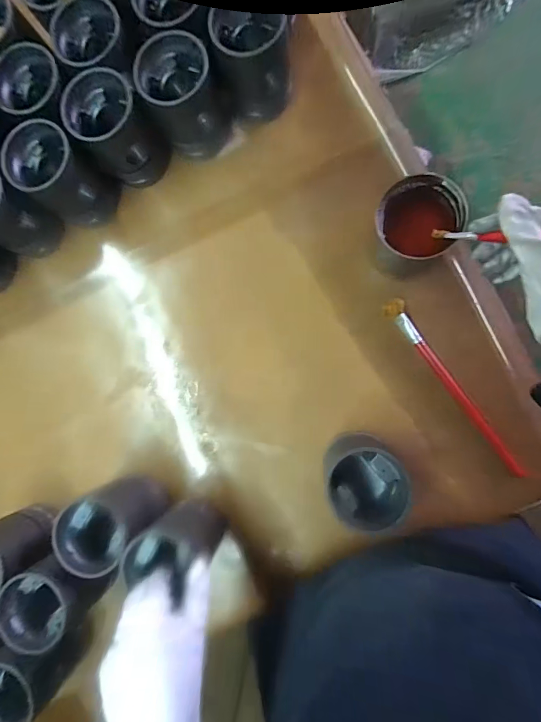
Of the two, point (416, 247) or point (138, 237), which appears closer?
point (416, 247)

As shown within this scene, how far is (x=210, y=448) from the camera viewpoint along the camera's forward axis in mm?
500

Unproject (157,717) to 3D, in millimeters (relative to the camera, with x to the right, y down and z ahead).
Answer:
(-91, 287, 284)

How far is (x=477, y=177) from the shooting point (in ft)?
4.282

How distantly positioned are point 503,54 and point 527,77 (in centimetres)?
16.9

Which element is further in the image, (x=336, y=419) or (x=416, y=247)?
(x=336, y=419)

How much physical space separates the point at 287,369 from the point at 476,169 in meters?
1.297

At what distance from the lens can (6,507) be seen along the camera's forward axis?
1.792ft

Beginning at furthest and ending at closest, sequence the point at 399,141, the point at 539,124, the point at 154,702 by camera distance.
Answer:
the point at 539,124, the point at 399,141, the point at 154,702

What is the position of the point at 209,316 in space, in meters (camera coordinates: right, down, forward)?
(-0.087, -0.063, 0.501)

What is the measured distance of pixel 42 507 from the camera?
0.531 meters

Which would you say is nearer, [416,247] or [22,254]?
[416,247]

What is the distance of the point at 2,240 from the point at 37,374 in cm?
20.1

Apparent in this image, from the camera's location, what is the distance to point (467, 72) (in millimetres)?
1710

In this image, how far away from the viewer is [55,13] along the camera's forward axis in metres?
0.442

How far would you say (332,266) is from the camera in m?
0.478

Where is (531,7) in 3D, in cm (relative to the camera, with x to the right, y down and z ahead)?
(113.6, -154.2, 153.6)

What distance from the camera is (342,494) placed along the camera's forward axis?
39.3cm

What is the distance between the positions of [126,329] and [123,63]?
13.53 inches

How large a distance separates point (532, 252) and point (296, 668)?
0.416 meters

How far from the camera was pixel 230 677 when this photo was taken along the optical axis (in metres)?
0.623

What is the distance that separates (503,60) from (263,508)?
2.309m

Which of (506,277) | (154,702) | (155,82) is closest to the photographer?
(154,702)
